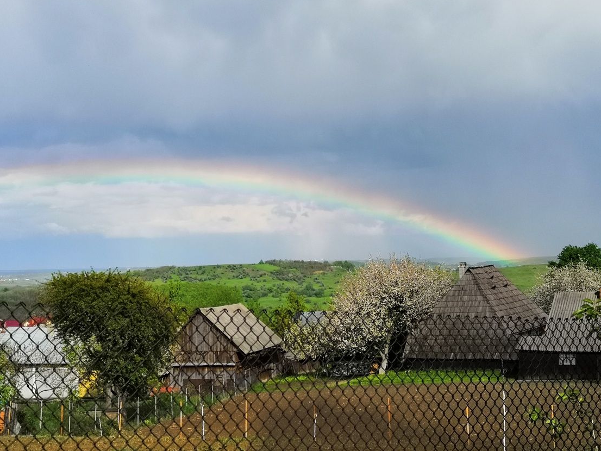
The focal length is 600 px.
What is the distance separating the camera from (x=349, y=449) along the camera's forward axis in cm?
1586

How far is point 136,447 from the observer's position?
10185 millimetres

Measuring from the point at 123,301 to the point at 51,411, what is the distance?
23626mm

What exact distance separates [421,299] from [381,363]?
286 inches

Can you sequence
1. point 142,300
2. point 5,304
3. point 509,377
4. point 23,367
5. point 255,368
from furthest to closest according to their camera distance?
point 509,377 > point 142,300 > point 255,368 > point 23,367 > point 5,304

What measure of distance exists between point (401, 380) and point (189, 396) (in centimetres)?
358

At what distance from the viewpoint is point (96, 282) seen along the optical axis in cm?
3281

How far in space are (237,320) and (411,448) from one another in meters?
20.7

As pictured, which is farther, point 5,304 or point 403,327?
point 403,327

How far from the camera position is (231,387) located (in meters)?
8.24

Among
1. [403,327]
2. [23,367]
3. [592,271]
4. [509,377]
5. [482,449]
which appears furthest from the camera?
[592,271]

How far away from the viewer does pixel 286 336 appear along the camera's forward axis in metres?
5.96

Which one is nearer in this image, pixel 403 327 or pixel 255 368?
pixel 255 368

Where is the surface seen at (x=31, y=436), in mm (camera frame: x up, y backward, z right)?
(-3199, -9134, -4078)

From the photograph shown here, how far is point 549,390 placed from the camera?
22.0ft

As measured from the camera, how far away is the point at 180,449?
5851 millimetres

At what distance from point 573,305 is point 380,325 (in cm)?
1303

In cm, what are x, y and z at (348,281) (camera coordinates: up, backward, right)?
(-495, -5328, 422)

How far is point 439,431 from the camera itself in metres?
16.8

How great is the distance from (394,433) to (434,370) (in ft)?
41.3

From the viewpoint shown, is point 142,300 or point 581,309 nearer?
point 581,309

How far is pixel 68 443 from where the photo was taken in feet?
31.7

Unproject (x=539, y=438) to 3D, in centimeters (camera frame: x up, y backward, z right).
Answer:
(-523, -1477, 587)
